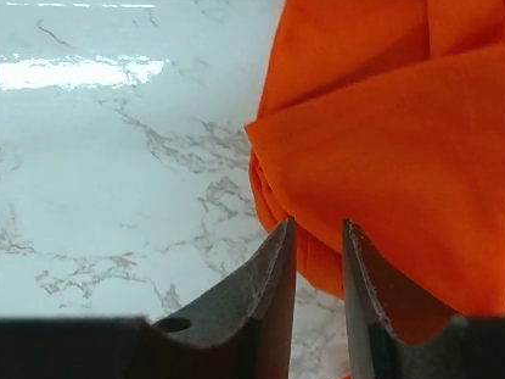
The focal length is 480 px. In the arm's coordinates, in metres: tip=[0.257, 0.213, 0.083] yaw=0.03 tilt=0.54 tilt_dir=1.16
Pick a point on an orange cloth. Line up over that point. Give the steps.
Orange cloth: pixel (489, 92)
Going straight down, the gripper lands at: (289, 183)
Error right in the picture ≈ 0.076 m
Error up in the picture ≈ 0.036 m
Picture right, in the arm's axes = (cos(yaw), sin(yaw)) = (cos(0.03), sin(0.03)) = (1.000, 0.030)
Picture up, in the arm's axes = (-sin(yaw), cos(yaw)) = (-0.030, 1.000)
Move = error right * picture right + error up * picture up = 0.076 * (1.000, 0.030) + 0.036 * (-0.030, 1.000) = (0.075, 0.038) m
New position = tip + move = (0.257, 0.213) + (0.075, 0.038) = (0.332, 0.251) m
Distance to move = sqrt(0.075^2 + 0.038^2) = 0.084 m
Lined up to begin with (within 0.02 m)? 0.084 >= 0.02, so no
